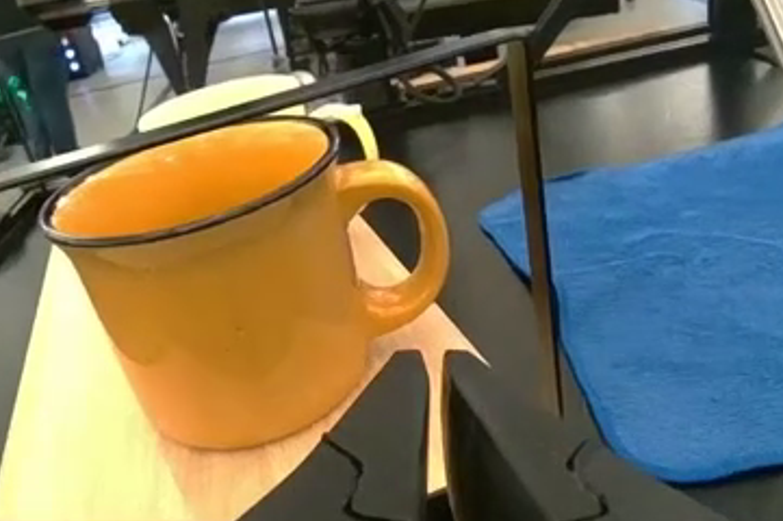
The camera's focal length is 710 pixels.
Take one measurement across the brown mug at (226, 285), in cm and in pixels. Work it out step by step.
Physical size: about 12.3 cm
Opposite edges: (115, 348), (418, 178)
Size in the image = sqrt((418 - 115)^2 + (348 - 178)^2) = 347 px
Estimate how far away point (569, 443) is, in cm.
7.4
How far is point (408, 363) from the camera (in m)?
0.101
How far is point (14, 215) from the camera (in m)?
0.651
